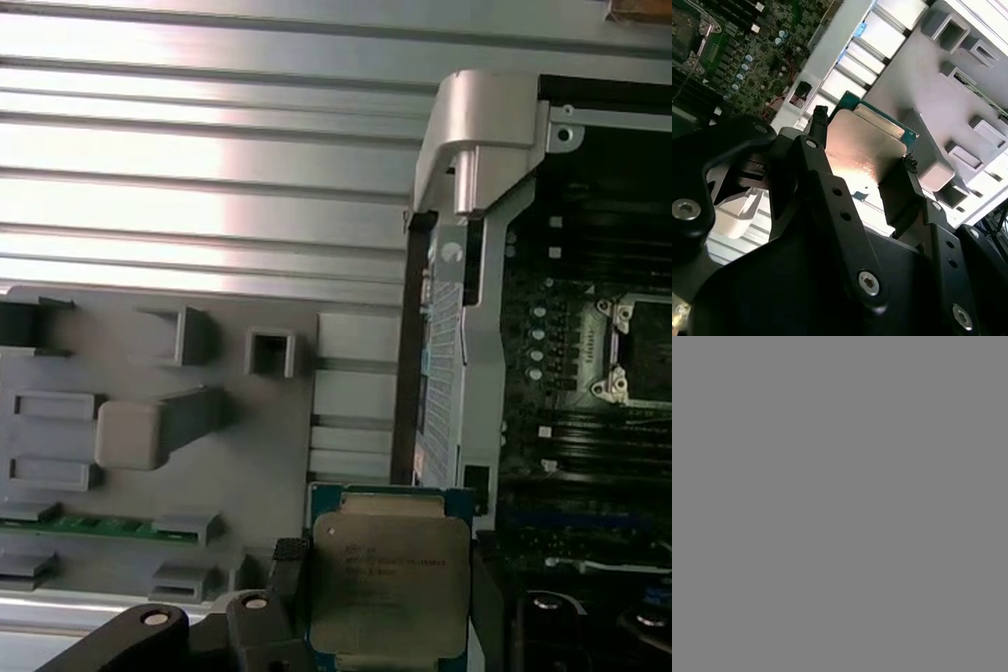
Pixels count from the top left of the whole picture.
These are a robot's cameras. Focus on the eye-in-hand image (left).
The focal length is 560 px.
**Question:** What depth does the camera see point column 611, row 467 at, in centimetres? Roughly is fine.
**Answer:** 36

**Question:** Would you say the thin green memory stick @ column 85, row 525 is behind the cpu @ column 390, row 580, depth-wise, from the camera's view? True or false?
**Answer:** True

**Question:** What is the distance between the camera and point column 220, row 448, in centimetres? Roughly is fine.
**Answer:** 38

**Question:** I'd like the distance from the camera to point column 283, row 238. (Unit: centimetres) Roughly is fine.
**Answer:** 40

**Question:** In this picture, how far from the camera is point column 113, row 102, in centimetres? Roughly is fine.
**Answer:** 40

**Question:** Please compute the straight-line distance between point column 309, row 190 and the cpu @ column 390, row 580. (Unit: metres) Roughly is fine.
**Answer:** 0.30

